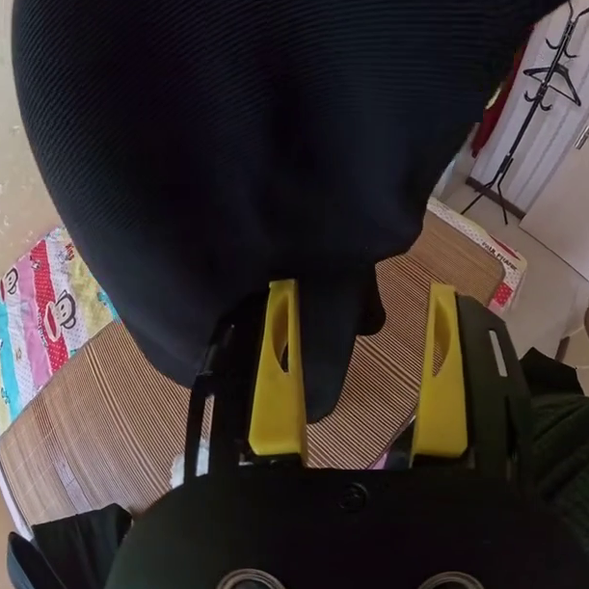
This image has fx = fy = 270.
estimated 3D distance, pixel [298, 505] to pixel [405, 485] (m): 0.023
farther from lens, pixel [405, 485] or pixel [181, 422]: pixel [181, 422]
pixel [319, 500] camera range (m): 0.047
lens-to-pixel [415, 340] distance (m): 0.660
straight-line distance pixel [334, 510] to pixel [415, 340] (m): 0.694
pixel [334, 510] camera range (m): 0.045
